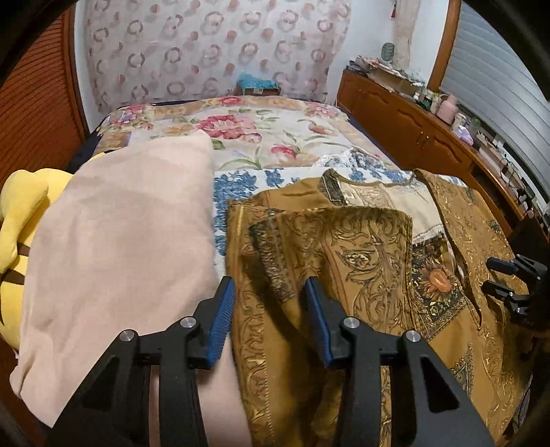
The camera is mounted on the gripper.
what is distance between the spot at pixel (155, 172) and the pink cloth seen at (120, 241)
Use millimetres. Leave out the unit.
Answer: 55
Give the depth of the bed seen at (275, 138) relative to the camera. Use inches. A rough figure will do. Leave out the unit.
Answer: 30
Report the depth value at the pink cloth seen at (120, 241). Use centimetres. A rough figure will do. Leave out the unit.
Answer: 10
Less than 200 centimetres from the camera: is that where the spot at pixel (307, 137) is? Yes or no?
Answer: Yes.
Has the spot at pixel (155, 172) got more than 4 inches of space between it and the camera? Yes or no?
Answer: Yes.
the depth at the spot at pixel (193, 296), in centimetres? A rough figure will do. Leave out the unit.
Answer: 10
